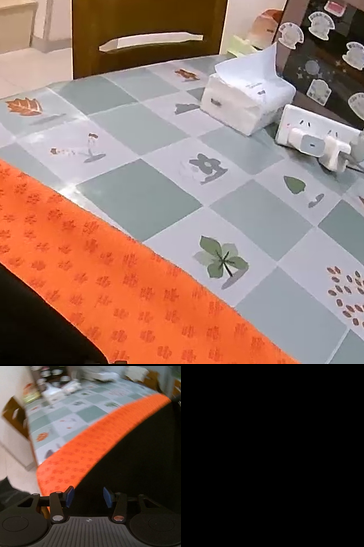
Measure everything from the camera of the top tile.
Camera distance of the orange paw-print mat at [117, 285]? About 32.9 cm.
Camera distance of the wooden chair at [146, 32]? About 80.1 cm.
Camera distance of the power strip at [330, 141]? About 60.1 cm.
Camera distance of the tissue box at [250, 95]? About 60.0 cm.
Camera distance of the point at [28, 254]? About 33.0 cm.
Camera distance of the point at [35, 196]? About 37.3 cm.
